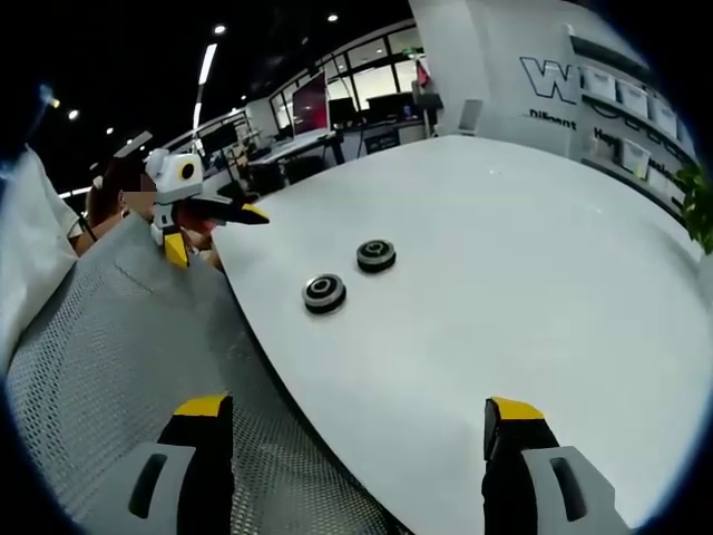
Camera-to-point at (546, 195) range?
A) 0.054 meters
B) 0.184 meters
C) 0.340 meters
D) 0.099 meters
C
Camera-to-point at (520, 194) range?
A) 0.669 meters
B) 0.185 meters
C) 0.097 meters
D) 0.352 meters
D
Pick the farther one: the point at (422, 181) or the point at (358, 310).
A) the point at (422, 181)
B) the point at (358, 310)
A
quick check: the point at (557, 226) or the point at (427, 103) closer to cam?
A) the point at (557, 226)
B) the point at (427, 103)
A
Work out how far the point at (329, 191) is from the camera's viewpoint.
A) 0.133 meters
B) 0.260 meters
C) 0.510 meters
C
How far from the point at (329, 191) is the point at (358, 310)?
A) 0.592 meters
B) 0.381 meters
B
